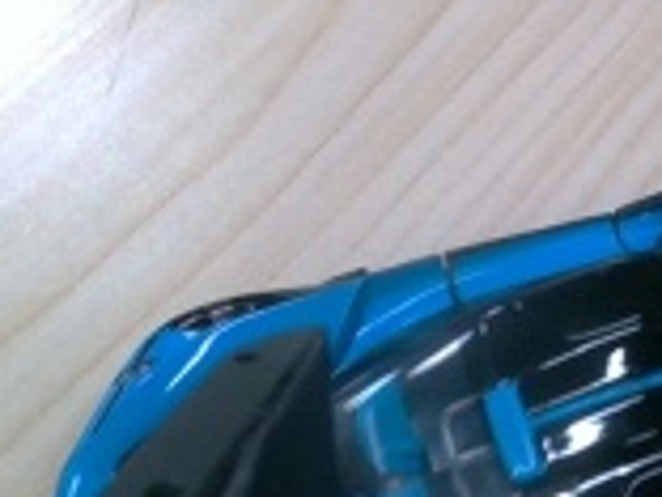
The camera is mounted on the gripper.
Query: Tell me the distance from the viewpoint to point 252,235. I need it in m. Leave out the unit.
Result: 0.163
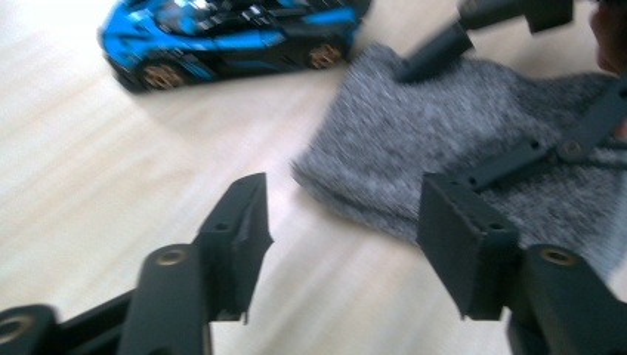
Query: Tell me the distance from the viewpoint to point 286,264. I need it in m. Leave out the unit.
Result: 0.147
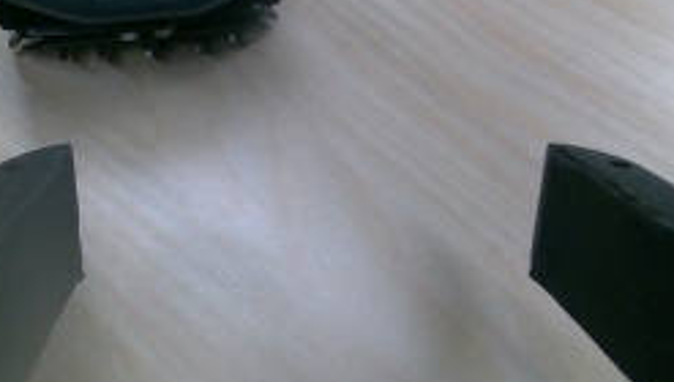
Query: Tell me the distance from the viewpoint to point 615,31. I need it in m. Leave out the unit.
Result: 0.160
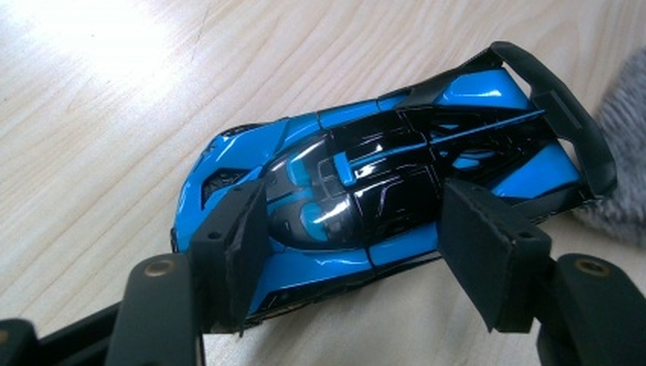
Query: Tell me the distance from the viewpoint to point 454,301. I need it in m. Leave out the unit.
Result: 0.120
